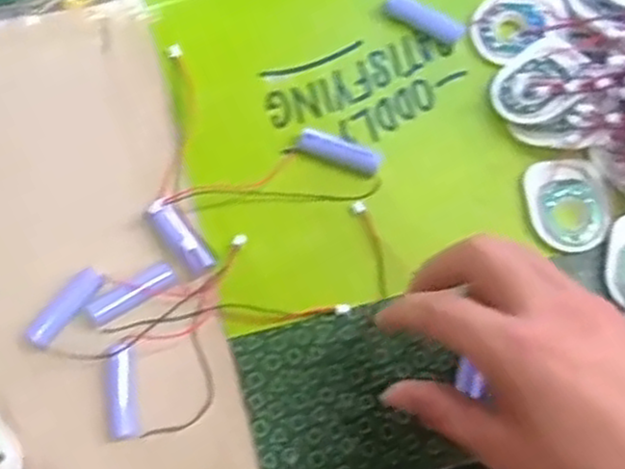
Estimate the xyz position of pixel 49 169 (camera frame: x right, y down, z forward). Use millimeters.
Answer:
(-158, -38, 456)

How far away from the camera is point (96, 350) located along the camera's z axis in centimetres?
41.6

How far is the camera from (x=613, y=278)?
1.445 ft

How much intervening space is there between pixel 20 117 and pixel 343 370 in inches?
9.76

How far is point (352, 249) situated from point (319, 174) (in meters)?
0.050

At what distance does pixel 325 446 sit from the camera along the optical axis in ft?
1.340

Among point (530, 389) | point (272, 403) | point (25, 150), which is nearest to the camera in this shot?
point (530, 389)

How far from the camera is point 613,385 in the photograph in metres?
0.292

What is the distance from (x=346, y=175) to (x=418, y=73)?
0.087 m

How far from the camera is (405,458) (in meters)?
0.408

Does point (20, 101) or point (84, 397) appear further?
point (20, 101)

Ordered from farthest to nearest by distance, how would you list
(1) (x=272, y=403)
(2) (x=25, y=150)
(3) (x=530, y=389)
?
1. (2) (x=25, y=150)
2. (1) (x=272, y=403)
3. (3) (x=530, y=389)

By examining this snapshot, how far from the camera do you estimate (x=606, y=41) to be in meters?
0.461

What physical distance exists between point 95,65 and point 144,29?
0.038m

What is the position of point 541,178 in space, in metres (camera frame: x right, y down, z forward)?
(0.140, -0.033, 0.459)

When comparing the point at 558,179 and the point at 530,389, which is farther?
the point at 558,179

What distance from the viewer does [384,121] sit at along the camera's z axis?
18.53 inches

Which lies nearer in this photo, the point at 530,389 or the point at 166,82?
the point at 530,389

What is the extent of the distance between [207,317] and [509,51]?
0.254 meters

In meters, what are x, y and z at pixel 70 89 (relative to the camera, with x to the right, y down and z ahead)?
(-0.149, -0.089, 0.470)

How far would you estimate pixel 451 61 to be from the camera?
1.601 ft

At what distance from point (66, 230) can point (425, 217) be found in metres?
0.213

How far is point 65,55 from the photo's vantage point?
0.474 metres
